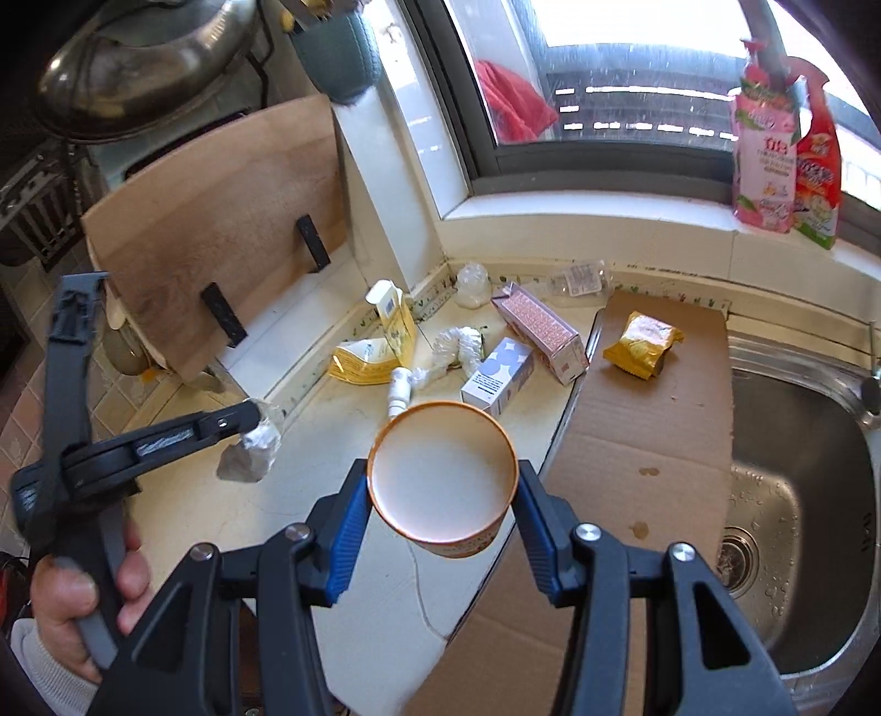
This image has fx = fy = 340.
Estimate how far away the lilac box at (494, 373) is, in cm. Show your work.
Physical size ≈ 4.5 cm
Edges: (481, 363), (517, 391)
Size in the image = √((517 − 481)² + (391 − 363)²) = 46 px
Distance = focal length × physical size / size in the image = 340 × 4.5 / 46 = 33.3 cm
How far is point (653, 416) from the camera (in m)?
0.262
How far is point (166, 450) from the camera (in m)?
0.104
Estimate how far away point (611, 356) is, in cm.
30.9
